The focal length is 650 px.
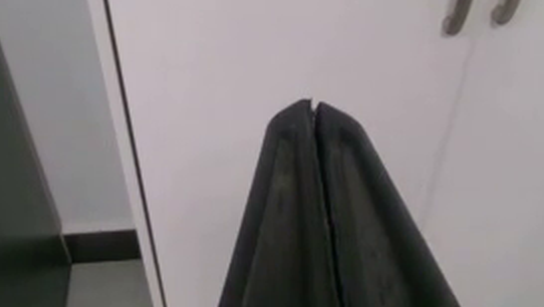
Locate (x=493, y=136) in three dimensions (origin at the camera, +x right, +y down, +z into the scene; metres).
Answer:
(0.184, -0.014, 0.549)

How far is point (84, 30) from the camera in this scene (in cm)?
75.1

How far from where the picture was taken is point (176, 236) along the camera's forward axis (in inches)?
23.43

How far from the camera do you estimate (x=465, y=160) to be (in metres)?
0.566

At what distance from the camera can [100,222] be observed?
99.1cm

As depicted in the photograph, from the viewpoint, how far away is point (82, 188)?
0.939 meters

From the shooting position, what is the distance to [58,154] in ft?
2.910

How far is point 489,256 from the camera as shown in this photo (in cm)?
68.1

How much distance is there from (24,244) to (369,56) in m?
0.547

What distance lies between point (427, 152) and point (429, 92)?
0.067m

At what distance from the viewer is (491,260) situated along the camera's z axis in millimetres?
688

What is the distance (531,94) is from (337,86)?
16.0 centimetres

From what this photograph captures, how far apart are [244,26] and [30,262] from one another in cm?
53.5

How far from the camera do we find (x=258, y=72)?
1.549 ft

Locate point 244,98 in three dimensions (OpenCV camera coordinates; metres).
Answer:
(-0.022, -0.041, 0.488)

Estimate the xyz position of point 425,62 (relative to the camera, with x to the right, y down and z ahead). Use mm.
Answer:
(112, -67, 482)
